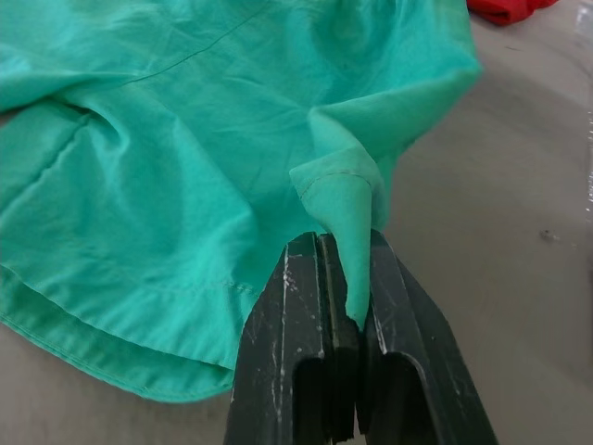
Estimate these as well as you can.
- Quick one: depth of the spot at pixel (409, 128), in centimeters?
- 13.0 centimeters
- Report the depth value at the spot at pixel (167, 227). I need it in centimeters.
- 14.3 centimeters
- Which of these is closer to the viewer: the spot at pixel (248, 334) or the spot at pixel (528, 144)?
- the spot at pixel (248, 334)
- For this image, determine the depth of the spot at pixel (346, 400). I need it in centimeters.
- 6.1 centimeters
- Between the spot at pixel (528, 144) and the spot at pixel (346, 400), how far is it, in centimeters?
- 29.9 centimeters
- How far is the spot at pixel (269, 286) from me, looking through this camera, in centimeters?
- 6.8 centimeters
